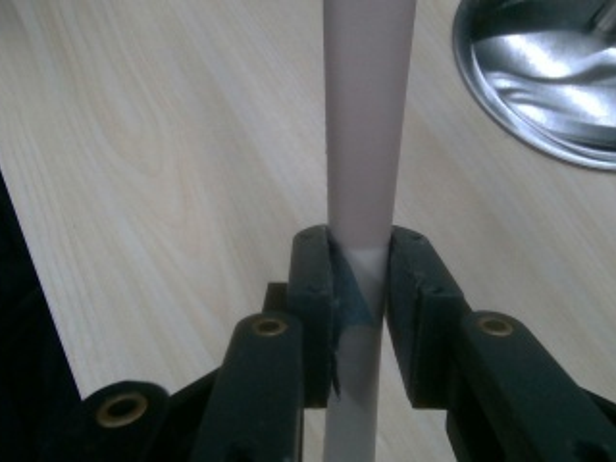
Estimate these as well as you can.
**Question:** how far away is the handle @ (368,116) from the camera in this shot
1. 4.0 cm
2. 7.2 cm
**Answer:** 2

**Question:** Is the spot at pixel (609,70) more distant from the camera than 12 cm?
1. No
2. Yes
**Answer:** 2

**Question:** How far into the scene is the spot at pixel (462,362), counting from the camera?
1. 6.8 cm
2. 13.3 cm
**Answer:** 1

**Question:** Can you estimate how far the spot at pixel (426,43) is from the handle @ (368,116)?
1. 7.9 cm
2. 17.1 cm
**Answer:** 2

